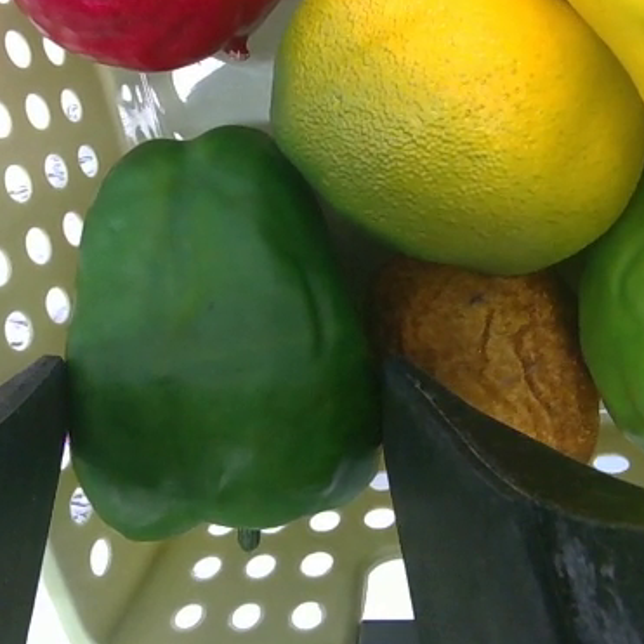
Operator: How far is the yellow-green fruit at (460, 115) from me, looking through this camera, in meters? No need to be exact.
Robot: ~0.11 meters
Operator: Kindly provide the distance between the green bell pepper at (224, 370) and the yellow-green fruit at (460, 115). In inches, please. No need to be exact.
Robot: ~2 inches
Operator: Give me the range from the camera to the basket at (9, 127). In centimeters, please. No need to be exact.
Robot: ~15 centimeters
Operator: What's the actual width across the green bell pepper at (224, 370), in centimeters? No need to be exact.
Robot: ~6 centimeters
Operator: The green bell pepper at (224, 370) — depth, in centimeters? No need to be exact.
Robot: ~12 centimeters
